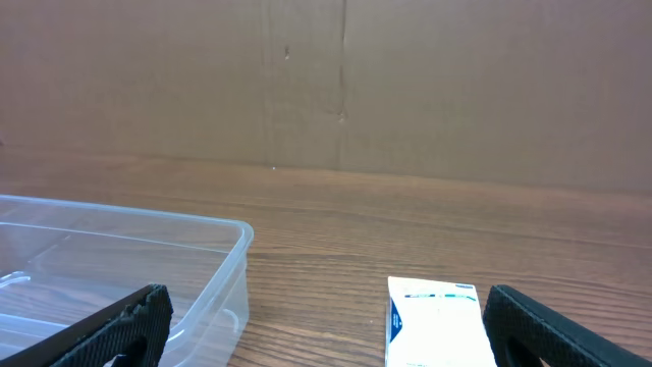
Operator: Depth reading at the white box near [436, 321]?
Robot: 271 mm.
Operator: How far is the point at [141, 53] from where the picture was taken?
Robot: 634 mm.
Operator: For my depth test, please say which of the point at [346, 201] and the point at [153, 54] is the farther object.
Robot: The point at [153, 54].
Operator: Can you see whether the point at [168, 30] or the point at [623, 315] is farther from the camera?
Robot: The point at [168, 30].
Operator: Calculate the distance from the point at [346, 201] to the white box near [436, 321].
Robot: 283 mm.
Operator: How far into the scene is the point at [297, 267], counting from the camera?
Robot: 390 mm.
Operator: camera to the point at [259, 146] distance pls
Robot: 663 mm.
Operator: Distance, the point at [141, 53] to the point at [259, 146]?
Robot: 287 mm.
